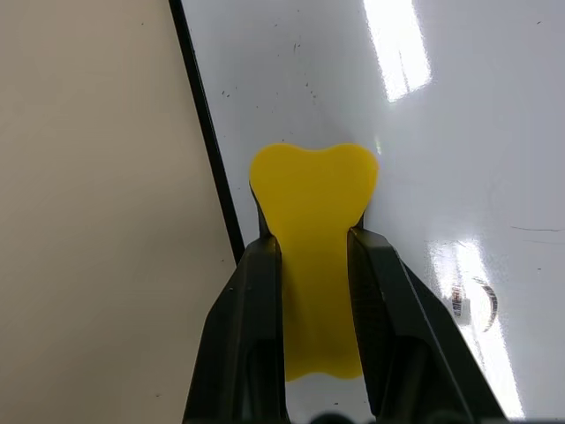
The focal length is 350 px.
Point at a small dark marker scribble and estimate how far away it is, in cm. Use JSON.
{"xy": [481, 299], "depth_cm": 11.1}
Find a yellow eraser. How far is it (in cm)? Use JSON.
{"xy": [313, 229], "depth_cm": 9.3}
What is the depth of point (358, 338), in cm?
8.3
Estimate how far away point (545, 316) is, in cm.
10.7
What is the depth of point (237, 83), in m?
0.114
